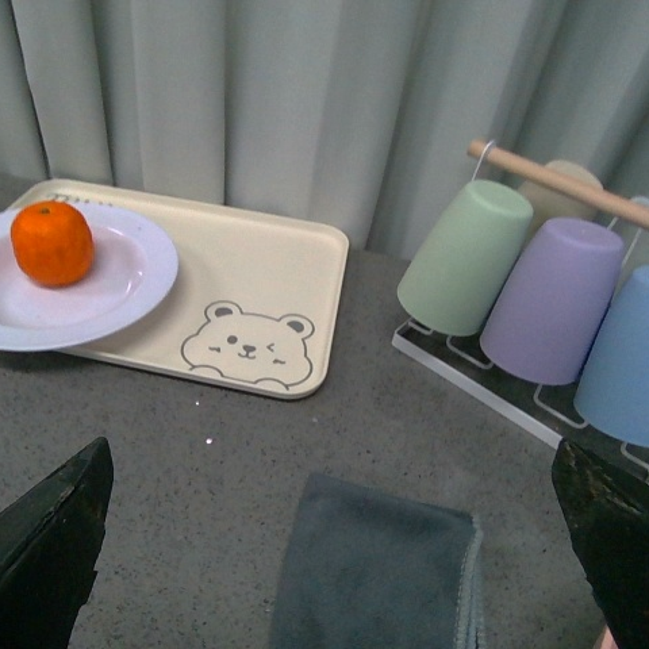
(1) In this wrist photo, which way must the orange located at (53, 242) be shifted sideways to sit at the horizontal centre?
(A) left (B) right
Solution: (B) right
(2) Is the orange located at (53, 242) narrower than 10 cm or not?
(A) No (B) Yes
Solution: (B) Yes
